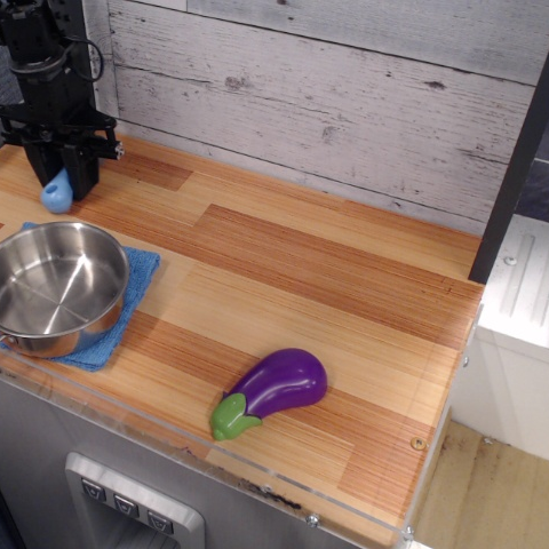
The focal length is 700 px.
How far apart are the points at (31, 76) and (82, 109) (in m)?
0.053
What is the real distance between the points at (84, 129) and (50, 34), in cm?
6.6
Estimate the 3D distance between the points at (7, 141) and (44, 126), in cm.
5.4
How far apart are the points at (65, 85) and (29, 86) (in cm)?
2.5
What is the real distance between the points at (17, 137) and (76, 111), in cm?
5.5
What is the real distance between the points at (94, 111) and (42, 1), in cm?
8.1
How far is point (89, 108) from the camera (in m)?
0.508
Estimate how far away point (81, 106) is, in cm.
51.1
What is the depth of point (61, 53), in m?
0.476
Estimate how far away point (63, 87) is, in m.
0.486
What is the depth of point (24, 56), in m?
0.463
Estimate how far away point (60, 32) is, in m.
0.463
